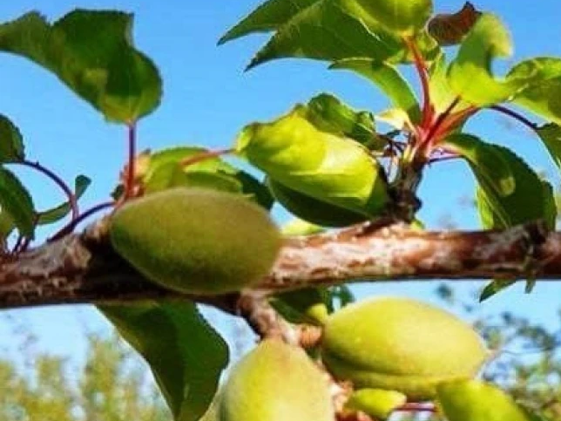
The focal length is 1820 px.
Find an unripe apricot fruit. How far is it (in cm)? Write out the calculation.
Pixel: (196, 241)
Edge pixels: (109, 231), (278, 248)
Apparent size = √((278 - 109)² + (248 - 231)²) = 170 px
Physical size ≈ 3.0 cm
Depth = focal length · physical size / apparent size = 1820 · 3.0 / 170 = 32.1 cm
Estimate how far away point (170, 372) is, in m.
0.378
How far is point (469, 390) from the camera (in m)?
0.326
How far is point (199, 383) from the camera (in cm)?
39.3
